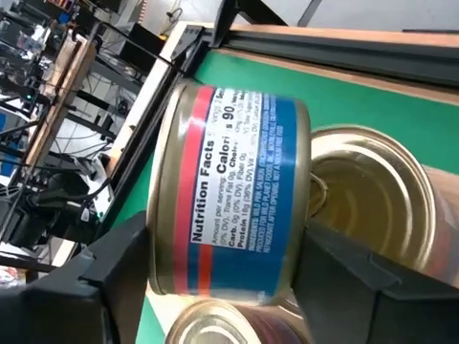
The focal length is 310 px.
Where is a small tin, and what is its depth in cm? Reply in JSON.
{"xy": [229, 178], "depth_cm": 8.6}
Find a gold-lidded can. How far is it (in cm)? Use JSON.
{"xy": [215, 321], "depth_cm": 16.4}
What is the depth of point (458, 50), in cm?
18.1
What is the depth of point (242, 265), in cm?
8.9
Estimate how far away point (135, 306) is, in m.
0.08
